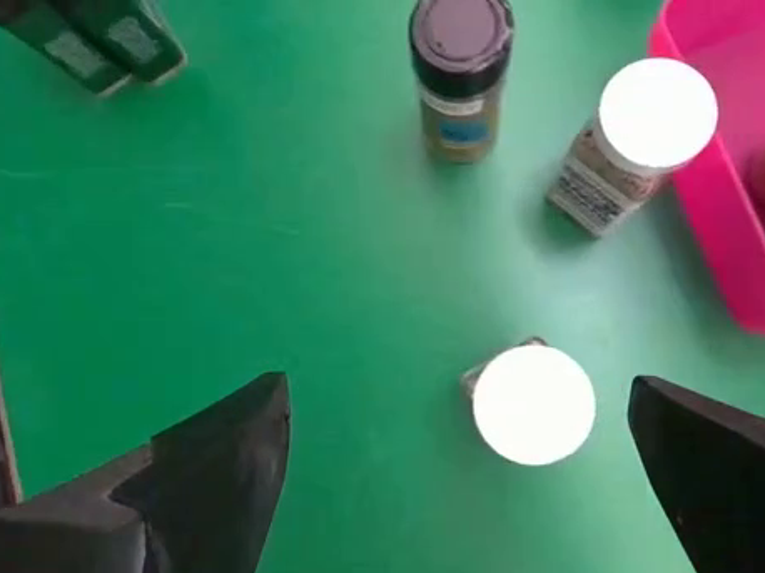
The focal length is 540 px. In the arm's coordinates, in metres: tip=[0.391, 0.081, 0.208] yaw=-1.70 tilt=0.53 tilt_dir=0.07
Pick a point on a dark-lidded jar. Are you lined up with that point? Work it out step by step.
Dark-lidded jar: pixel (460, 27)
Going straight down, the gripper lands at: (471, 392)
Gap right in the picture ≈ -0.002 m
Gap up in the picture ≈ 0.149 m
Picture right, in the arm's axes = (cos(yaw), sin(yaw)) = (cos(-1.70), sin(-1.70)) = (-0.129, -0.992)
Picture up, in the arm's axes = (-sin(yaw), cos(yaw)) = (0.992, -0.129)
Move = gap right · picture right + gap up · picture up = -0.002 · (-0.129, -0.992) + 0.149 · (0.992, -0.129) = (0.148, -0.017) m
New position = tip + move = (0.391, 0.081) + (0.148, -0.017) = (0.539, 0.064) m
Length of the move = √(0.148² + (-0.017)²) = 0.149 m
Lined up (within 0.02 m)? 0.149 ≥ 0.02, so no
